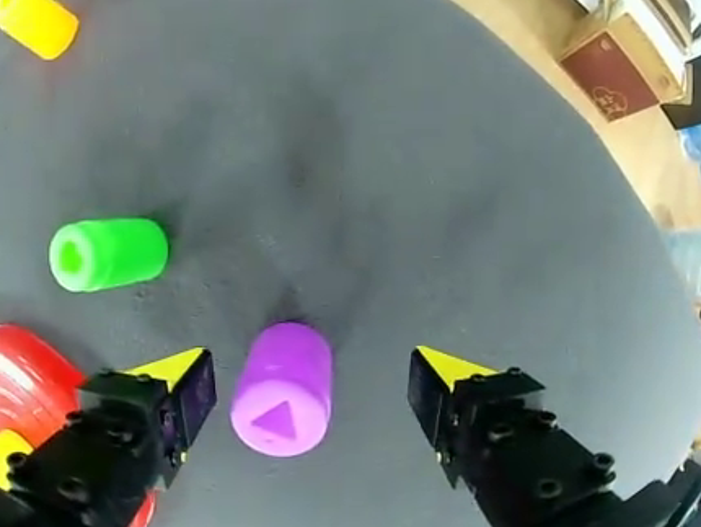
the depth at the upright purple plastic cylinder at column 282, row 398 in meters? Reply in plain English.
Answer:
Depth: 0.102 m.
Is the spot at column 162, row 243 located more distant from the camera compared to the green cylinder at column 106, row 255? (yes/no)
Answer:
yes
From this vantage point, how far off is the spot at column 88, row 177 in meters? Reply in plain English.
Answer:
Roughly 0.132 m.
From this vantage point, how far off is the spot at column 219, row 328 in meters? Reply in plain English.
Answer:
Looks like 0.147 m.
What's the as-the-crow-flies distance from the spot at column 401, row 382 to the spot at column 587, row 155 in meters? Reply in plain English.
Answer:
About 0.156 m.
distance the green cylinder at column 106, row 255 and the upright purple plastic cylinder at column 282, row 398
In meters, please. Reply in plain English.
Answer:
Close to 0.078 m.
